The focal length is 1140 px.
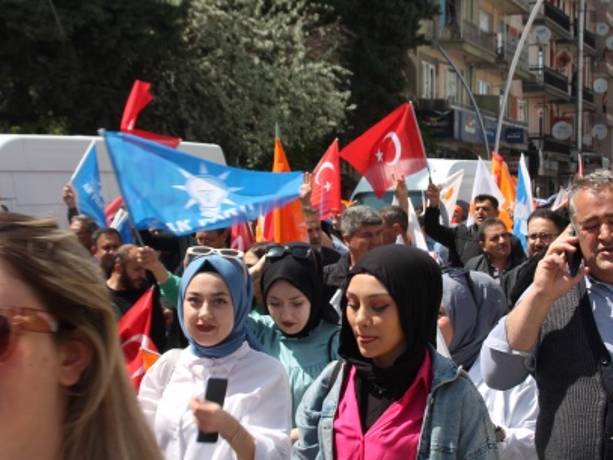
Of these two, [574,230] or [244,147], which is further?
[244,147]

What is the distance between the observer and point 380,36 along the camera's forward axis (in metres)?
32.5

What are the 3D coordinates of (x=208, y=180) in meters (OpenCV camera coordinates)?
(-0.62, -0.32, 7.32)

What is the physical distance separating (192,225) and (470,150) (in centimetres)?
3841

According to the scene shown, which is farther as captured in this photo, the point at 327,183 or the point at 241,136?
the point at 241,136

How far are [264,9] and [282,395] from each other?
24552 mm

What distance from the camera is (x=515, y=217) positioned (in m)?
13.8

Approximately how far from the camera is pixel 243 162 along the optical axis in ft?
88.8

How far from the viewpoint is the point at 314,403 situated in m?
3.50

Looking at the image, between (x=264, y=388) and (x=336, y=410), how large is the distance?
24.2 inches

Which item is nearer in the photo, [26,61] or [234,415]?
[234,415]

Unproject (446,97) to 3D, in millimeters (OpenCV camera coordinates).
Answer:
(5346, -5062, 43557)

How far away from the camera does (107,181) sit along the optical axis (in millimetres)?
13594

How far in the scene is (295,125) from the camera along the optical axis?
27048 mm

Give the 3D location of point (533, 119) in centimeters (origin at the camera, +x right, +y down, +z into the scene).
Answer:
(1216, -588, 6076)

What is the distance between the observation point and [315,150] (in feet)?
98.9

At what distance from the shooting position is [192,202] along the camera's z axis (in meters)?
7.24

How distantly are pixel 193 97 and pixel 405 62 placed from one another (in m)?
13.1

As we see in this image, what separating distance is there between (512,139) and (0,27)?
1085 inches

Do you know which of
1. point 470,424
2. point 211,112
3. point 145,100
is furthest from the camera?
point 211,112

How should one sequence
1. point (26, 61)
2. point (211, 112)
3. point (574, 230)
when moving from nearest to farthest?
point (574, 230), point (26, 61), point (211, 112)

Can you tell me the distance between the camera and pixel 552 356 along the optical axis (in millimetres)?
3685

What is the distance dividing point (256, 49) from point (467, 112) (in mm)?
18511
